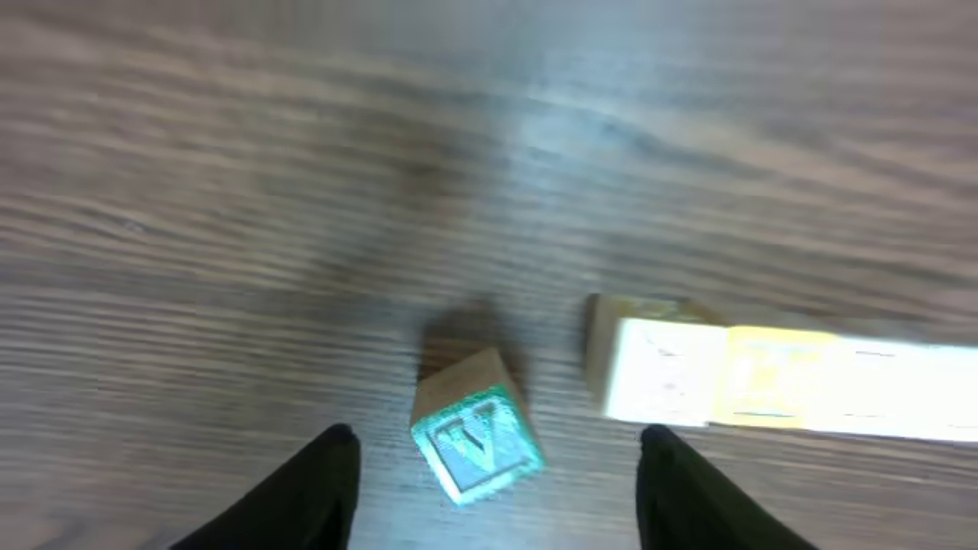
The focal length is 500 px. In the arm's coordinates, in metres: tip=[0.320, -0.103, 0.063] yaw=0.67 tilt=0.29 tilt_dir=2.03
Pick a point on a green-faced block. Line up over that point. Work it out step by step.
Green-faced block: at (477, 433)
Going straight down, the gripper lands at: (477, 373)
Gap right in the image ≈ 0.000 m
Gap up in the image ≈ -0.013 m
Image right, in the arm's axes = (cos(yaw), sin(yaw)) = (cos(0.67), sin(0.67)) = (0.784, 0.621)
Image up, in the arm's axes = (-sin(yaw), cos(yaw)) = (-0.621, 0.784)
Move = gap right × image right + gap up × image up = 0.000 × (0.784, 0.621) + (-0.013) × (-0.621, 0.784) = (0.008, -0.010) m
New position = tip + move = (0.320, -0.103) + (0.008, -0.010) = (0.328, -0.113) m
Length of the move = √(0.008² + (-0.010)²) = 0.013 m
Lined up before the move (within 0.02 m)? 0.013 < 0.02, so yes
